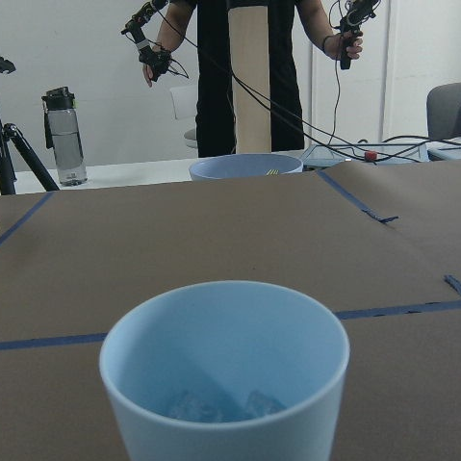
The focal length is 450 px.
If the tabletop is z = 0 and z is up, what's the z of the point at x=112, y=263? 0 cm.
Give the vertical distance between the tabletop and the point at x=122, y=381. 7 cm.
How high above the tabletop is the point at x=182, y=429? 8 cm.
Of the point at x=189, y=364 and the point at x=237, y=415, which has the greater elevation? The point at x=189, y=364.
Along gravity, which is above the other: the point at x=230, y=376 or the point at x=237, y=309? The point at x=237, y=309.
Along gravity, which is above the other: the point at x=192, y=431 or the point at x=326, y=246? The point at x=192, y=431.
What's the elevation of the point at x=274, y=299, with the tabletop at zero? 8 cm.
